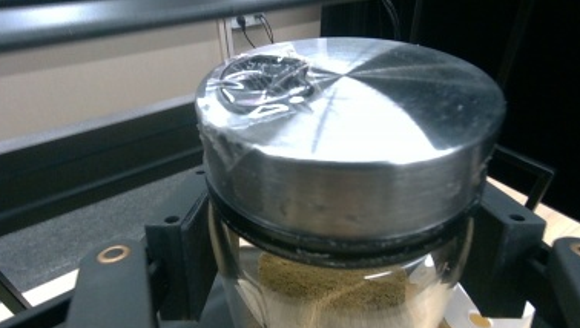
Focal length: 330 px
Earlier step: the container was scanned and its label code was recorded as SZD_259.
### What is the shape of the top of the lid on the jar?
Round and flat

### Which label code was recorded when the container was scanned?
SZD_259

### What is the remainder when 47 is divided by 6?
The remainder is 5

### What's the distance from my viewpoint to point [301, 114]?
Close to 2.4 inches.

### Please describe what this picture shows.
The picture shows a clear jar with a shiny metal lid and a brownish substance inside, positioned between the dark fingers of a gripper.

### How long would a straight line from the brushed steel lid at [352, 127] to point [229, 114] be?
Roughly 0.9 inches in a straight line.

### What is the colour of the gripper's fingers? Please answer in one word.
Black

